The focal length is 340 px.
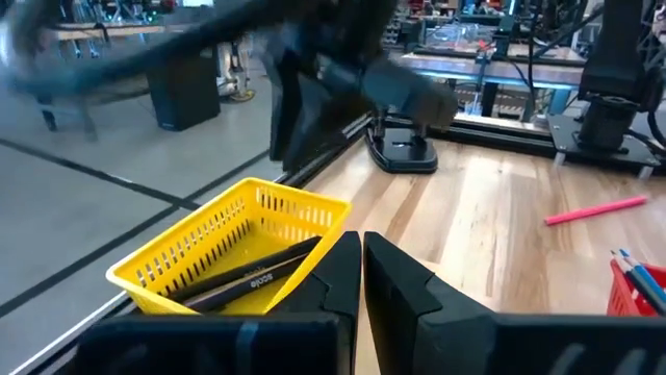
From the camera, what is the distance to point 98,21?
2998 mm

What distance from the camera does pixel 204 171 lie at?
2.346 metres

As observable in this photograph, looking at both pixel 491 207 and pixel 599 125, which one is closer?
pixel 491 207

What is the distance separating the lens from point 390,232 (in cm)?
35.1

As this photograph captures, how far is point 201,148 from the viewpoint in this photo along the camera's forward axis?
2.698m

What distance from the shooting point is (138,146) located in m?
2.714

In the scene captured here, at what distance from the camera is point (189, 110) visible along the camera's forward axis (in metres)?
3.104

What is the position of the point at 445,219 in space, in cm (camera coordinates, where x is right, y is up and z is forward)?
(12.3, -3.2, 37.5)

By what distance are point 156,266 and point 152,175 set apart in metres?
2.334

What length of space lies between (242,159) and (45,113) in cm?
211.6

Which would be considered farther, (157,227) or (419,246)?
(157,227)

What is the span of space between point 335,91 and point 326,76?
1.0cm

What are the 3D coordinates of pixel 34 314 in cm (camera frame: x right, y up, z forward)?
(-114.1, -46.9, 126.7)

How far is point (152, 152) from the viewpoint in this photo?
261.6cm

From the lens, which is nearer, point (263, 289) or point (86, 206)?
point (263, 289)

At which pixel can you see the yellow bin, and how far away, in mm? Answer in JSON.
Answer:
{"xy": [224, 250], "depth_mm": 304}

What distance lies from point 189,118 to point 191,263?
3188 mm

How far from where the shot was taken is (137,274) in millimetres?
227
